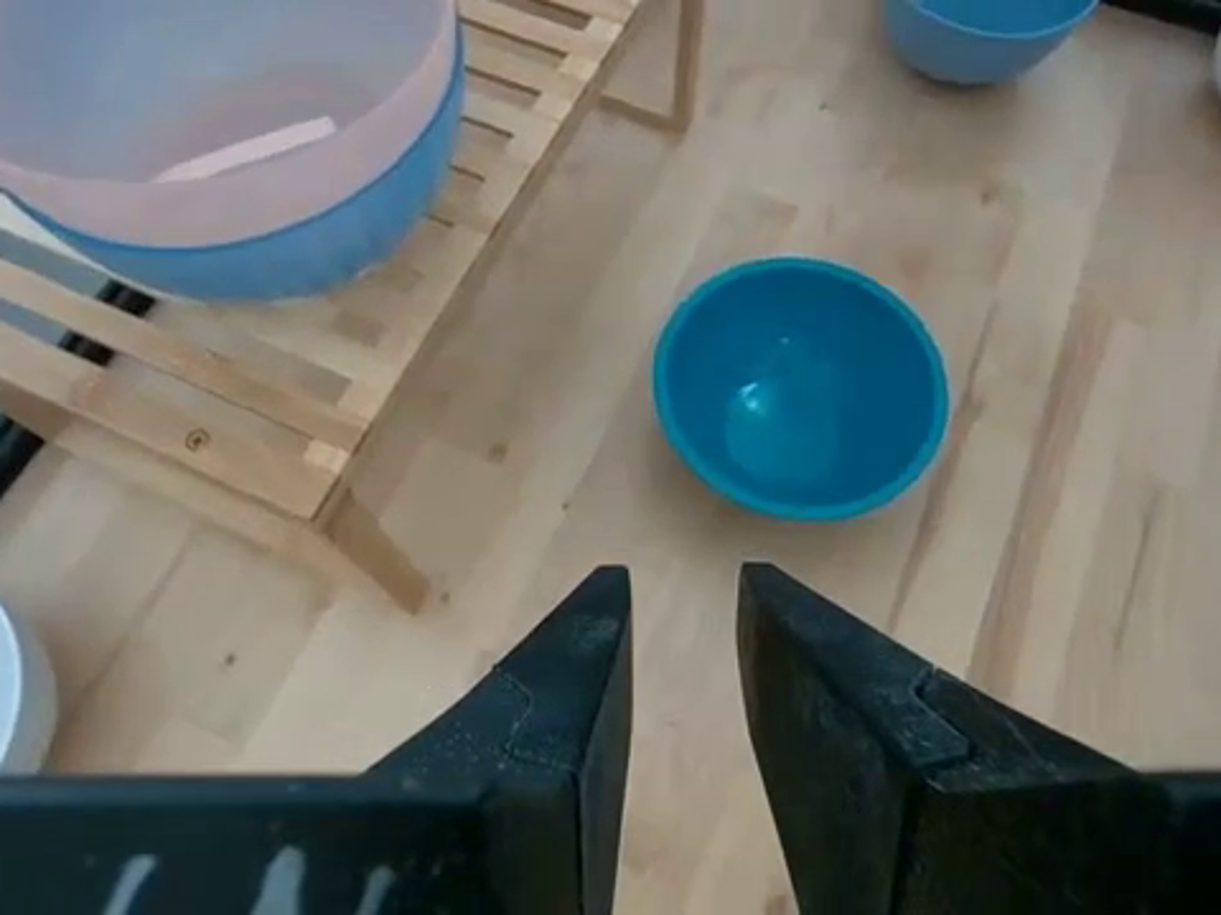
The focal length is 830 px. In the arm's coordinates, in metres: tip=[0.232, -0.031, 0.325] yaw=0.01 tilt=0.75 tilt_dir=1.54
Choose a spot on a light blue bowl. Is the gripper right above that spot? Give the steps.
Light blue bowl: at (283, 242)
Where the gripper would land: (619, 763)
Offset right in the picture ≈ -0.117 m
Offset up in the picture ≈ 0.147 m
Picture right, in the arm's axes = (cos(yaw), sin(yaw)) = (cos(0.01), sin(0.01)) = (1.000, 0.010)
Picture up, in the arm's axes = (-sin(yaw), cos(yaw)) = (-0.010, 1.000)
Move = offset right × picture right + offset up × picture up = -0.117 × (1.000, 0.010) + 0.147 × (-0.010, 1.000) = (-0.118, 0.146) m
Goal = tip + move = (0.232, -0.031) + (-0.118, 0.146) = (0.114, 0.115) m
Length of the move = √((-0.118)² + 0.146²) = 0.188 m
Lined up (within 0.02 m)? 0.188 ≥ 0.02, so no
